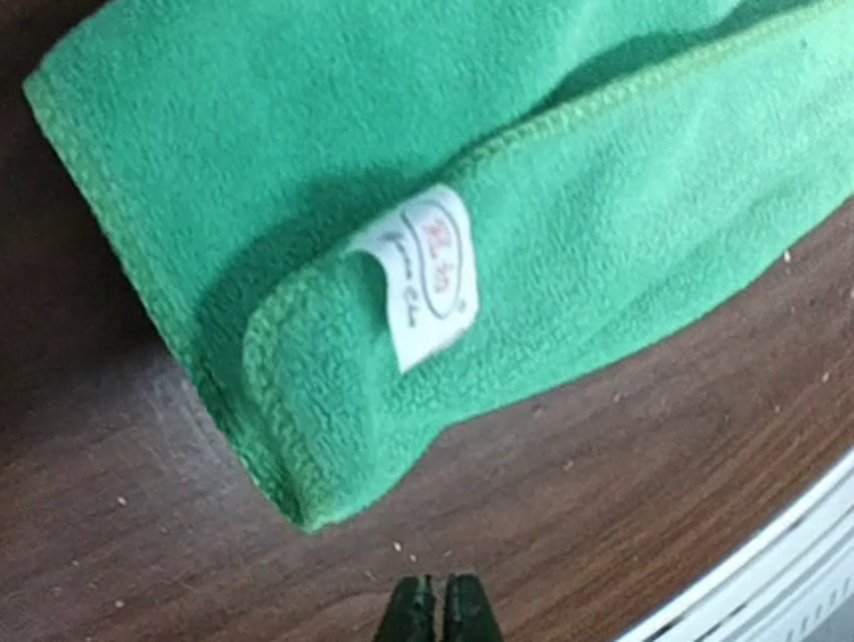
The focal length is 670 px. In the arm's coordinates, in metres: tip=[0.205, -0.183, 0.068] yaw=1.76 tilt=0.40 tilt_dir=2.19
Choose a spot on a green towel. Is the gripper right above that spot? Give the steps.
Green towel: at (533, 142)
Going straight down, the gripper lands at: (375, 497)
Gap right in the image: about 0.038 m
Gap up in the image: about 0.065 m
Image right, in the arm's axes = (cos(yaw), sin(yaw)) = (cos(1.76), sin(1.76)) = (-0.188, 0.982)
Image up, in the arm's axes = (-sin(yaw), cos(yaw)) = (-0.982, -0.188)
Move = gap right * image right + gap up * image up = 0.038 * (-0.188, 0.982) + 0.065 * (-0.982, -0.188) = (-0.071, 0.025) m
New position = tip + move = (0.205, -0.183) + (-0.071, 0.025) = (0.134, -0.158) m
Length of the move = sqrt((-0.071)^2 + 0.025^2) = 0.075 m
Lined up (within 0.02 m)? 0.075 >= 0.02, so no
